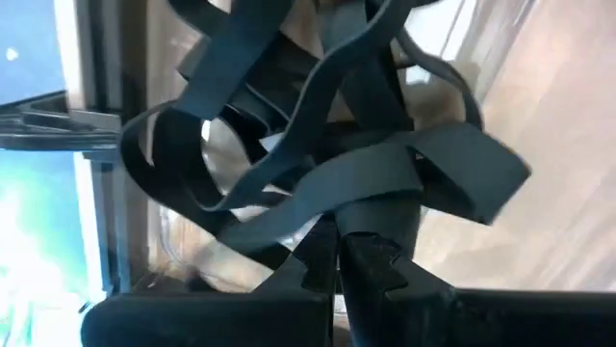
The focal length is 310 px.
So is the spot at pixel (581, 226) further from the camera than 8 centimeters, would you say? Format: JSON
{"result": true}
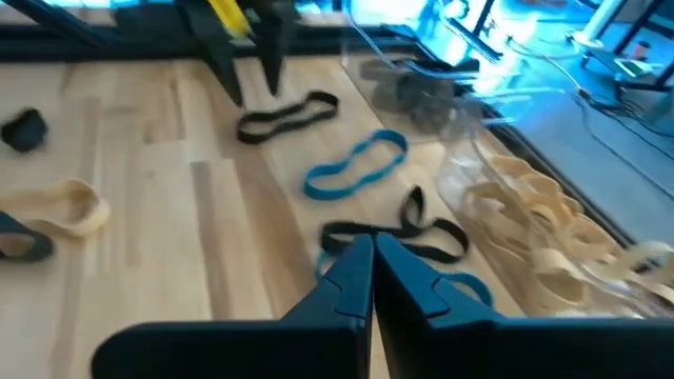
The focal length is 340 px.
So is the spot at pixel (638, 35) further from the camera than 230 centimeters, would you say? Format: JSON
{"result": true}
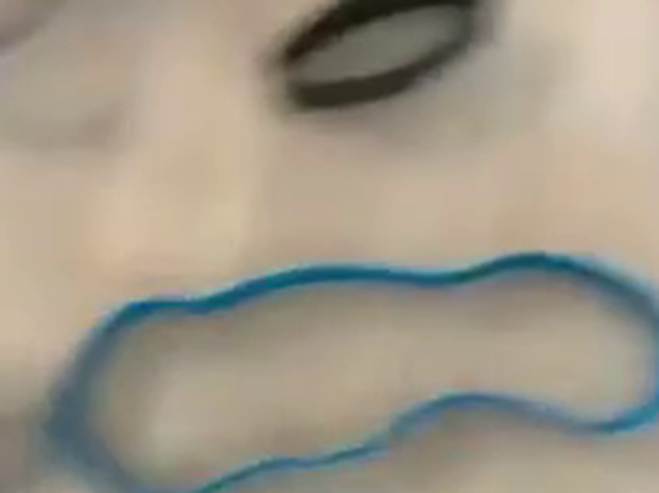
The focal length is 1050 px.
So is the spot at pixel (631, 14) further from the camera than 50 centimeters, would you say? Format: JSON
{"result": false}
